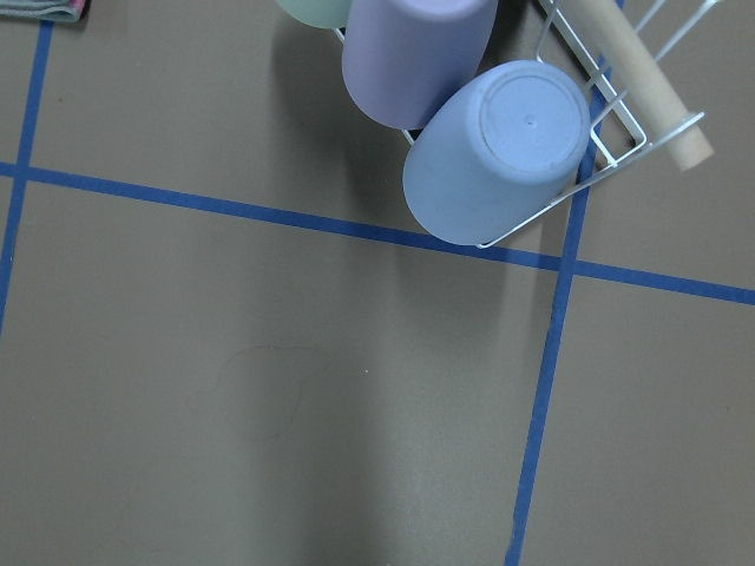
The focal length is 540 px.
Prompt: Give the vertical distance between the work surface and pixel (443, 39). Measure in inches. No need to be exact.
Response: around 6 in

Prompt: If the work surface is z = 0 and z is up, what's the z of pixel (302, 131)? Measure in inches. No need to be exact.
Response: around 0 in

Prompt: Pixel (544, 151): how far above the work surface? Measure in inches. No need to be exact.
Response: around 6 in

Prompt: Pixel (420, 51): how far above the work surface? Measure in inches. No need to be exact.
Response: around 5 in

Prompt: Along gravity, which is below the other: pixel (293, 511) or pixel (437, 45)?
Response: pixel (293, 511)

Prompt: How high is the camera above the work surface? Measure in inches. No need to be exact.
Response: around 15 in

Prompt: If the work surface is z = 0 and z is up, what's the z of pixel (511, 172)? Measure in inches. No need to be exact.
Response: around 6 in

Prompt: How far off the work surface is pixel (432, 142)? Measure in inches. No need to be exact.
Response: around 5 in

